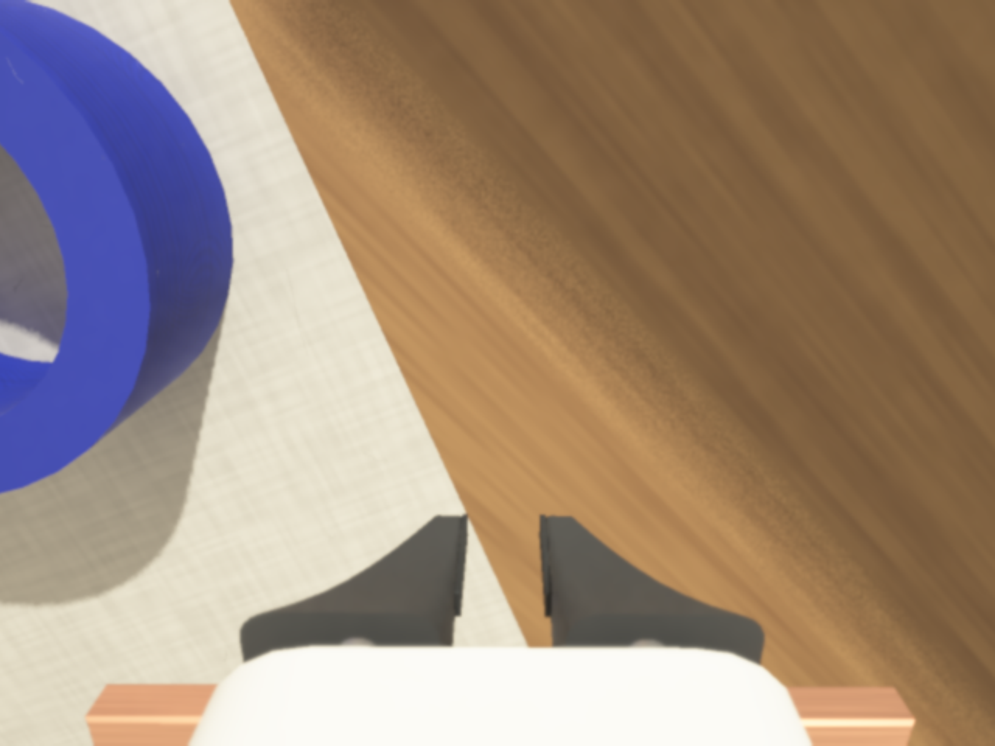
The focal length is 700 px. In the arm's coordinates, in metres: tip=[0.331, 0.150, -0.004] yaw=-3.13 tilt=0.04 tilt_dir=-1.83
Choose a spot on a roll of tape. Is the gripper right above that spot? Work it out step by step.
Roll of tape: at (104, 213)
Spot straight below the gripper: (502, 388)
Gap right in the picture ≈ -0.078 m
Gap up in the picture ≈ 0.055 m
Picture right, in the arm's axes = (cos(yaw), sin(yaw)) = (cos(-3.13), sin(-3.13)) = (-1.000, -0.012)
Picture up, in the arm's axes = (-sin(yaw), cos(yaw)) = (0.012, -1.000)
Move = gap right × picture right + gap up × picture up = -0.078 × (-1.000, -0.012) + 0.055 × (0.012, -1.000) = (0.079, -0.054) m
Target = tip + move = (0.331, 0.150) + (0.079, -0.054) = (0.410, 0.096) m
Length of the move = √(0.079² + (-0.054)²) = 0.096 m
Lined up (within 0.02 m)? 0.096 ≥ 0.02, so no
